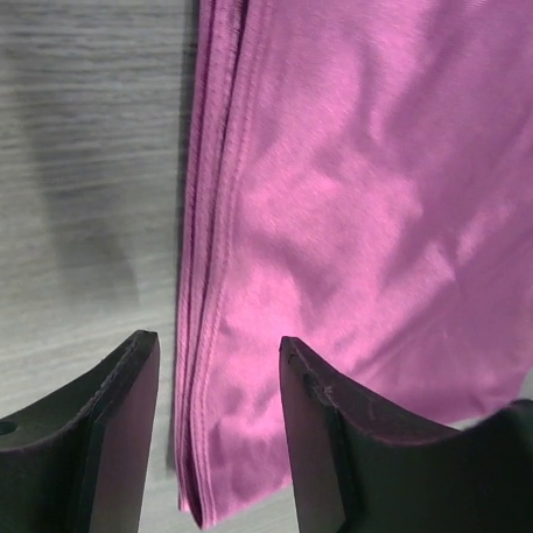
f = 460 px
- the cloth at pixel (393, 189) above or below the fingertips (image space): Above.
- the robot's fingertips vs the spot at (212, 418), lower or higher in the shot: Higher.
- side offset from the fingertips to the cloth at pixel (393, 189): Right 0.069 metres.
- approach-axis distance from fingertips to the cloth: 0.060 metres.
